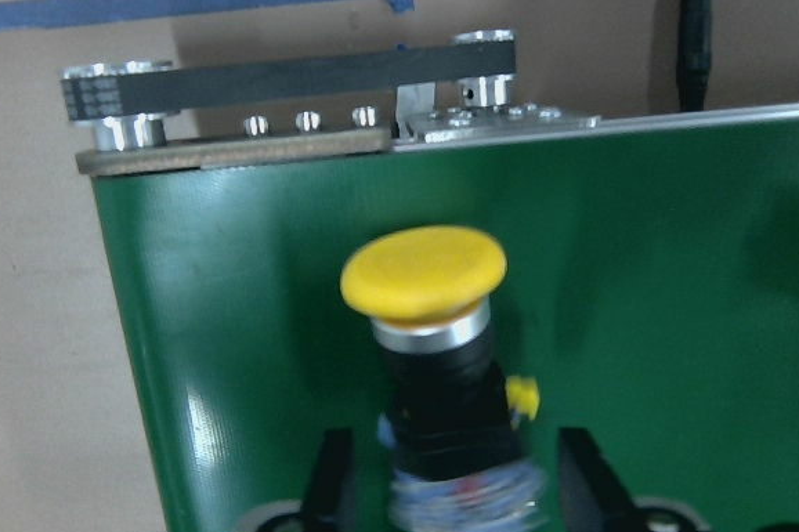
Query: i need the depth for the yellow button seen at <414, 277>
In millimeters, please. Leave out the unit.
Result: 158
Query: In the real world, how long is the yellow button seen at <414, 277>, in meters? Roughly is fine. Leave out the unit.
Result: 0.04
